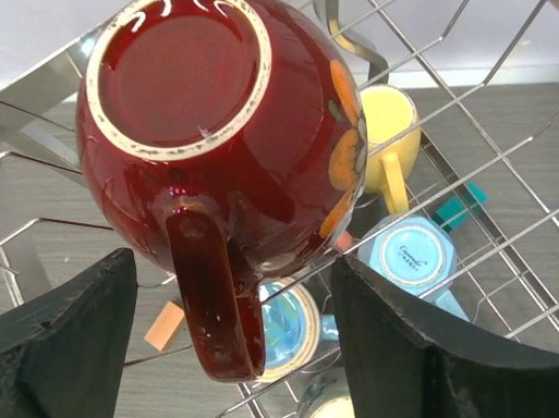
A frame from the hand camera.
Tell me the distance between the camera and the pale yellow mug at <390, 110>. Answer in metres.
approximately 0.391 m
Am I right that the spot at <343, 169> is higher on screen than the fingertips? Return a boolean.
true
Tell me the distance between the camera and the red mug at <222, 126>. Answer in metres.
approximately 0.118 m
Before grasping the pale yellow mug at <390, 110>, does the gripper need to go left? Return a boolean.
false
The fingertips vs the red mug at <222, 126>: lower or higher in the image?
lower
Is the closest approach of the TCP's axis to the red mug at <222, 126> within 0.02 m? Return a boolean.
false
